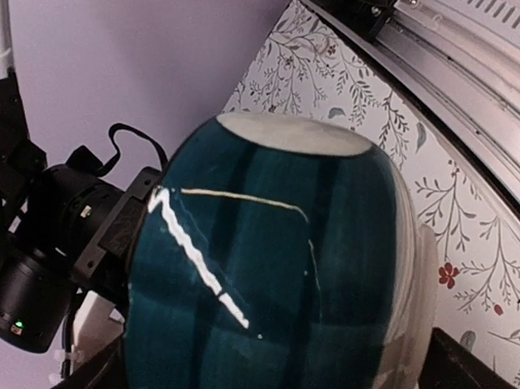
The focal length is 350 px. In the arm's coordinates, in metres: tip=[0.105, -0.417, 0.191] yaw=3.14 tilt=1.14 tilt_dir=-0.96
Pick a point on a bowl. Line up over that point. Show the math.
Bowl: at (276, 281)
Where the gripper would land: (494, 311)
Offset right in the image ~ 0.036 m (measured parallel to the ground, though from here the point appears left of the landing spot)
Offset up in the image ~ 0.016 m
Image right, in the arm's axes = (cos(yaw), sin(yaw)) = (cos(3.14), sin(3.14)) = (-1.000, 0.002)
Image up, in the arm's axes = (-sin(yaw), cos(yaw)) = (-0.002, -1.000)
Move = offset right * image right + offset up * image up = 0.036 * (-1.000, 0.002) + 0.016 * (-0.002, -1.000) = (-0.036, -0.016) m
New position = tip + move = (0.105, -0.417) + (-0.036, -0.016) = (0.069, -0.433) m
Distance to move = sqrt((-0.036)**2 + (-0.016)**2) = 0.039 m
Lined up to begin with (within 0.02 m)? 0.039 >= 0.02, so no
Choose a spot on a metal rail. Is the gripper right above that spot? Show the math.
Metal rail: at (491, 85)
Where the gripper would land: (494, 311)
Offset right in the image ~ 0.035 m
Offset up in the image ~ 0.166 m
Image right, in the arm's axes = (cos(yaw), sin(yaw)) = (cos(3.14), sin(3.14)) = (-1.000, 0.002)
Image up, in the arm's axes = (-sin(yaw), cos(yaw)) = (-0.002, -1.000)
Move = offset right * image right + offset up * image up = 0.035 * (-1.000, 0.002) + 0.166 * (-0.002, -1.000) = (-0.035, -0.166) m
New position = tip + move = (0.105, -0.417) + (-0.035, -0.166) = (0.070, -0.583) m
Distance to move = sqrt((-0.035)**2 + (-0.166)**2) = 0.170 m
Lined up (within 0.02 m)? 0.170 >= 0.02, so no
